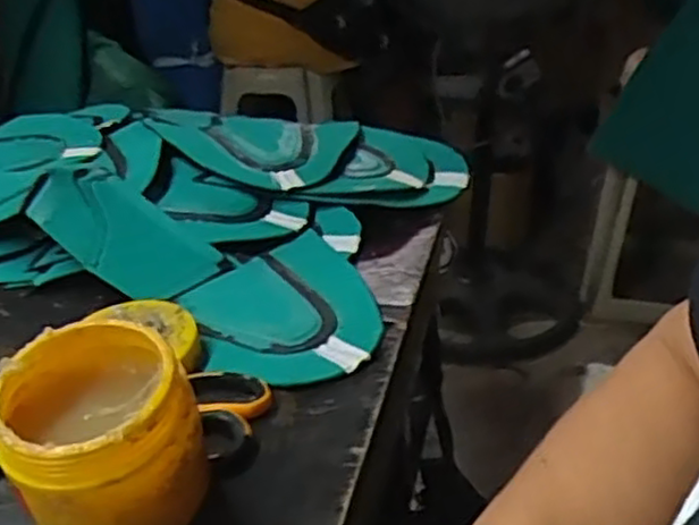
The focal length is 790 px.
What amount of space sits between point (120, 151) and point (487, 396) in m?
1.057

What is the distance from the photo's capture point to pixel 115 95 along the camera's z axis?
7.045 ft

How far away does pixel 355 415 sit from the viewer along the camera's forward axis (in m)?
0.466

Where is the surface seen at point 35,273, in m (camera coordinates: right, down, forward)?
(-0.249, 0.009, 0.612)

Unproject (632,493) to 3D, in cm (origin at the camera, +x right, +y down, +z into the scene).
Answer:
(10.6, 8.7, 30.4)

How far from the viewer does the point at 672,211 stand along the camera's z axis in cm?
183.0

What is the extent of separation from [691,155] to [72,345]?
1.537 metres

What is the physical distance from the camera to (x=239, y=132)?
0.762 m

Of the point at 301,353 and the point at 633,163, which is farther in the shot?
the point at 633,163

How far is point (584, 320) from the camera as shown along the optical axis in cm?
178.4

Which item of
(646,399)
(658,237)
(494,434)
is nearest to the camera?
(646,399)

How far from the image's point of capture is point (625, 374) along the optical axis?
0.352 meters

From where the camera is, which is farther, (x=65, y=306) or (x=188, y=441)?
(x=65, y=306)

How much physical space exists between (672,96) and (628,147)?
119mm

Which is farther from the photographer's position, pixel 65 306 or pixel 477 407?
pixel 477 407

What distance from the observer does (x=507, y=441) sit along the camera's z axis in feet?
5.021

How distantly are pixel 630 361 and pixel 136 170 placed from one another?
456 mm

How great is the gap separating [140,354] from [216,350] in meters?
0.122

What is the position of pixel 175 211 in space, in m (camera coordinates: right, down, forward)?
(-0.144, -0.042, 0.650)

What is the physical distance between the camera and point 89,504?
1.095 feet

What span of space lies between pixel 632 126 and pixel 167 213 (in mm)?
1233

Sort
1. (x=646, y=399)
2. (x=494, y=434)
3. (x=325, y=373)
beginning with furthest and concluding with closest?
(x=494, y=434) → (x=325, y=373) → (x=646, y=399)

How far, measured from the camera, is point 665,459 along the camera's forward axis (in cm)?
30.7
